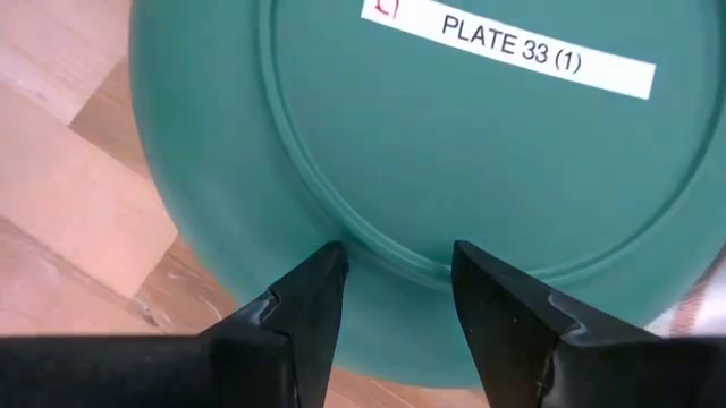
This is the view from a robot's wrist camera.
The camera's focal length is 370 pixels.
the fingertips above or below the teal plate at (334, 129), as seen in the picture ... below
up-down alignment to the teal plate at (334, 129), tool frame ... 3.6 cm up
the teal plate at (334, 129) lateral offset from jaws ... 2.0 cm to the left
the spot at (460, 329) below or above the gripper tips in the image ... below
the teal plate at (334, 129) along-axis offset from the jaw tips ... 2.6 cm
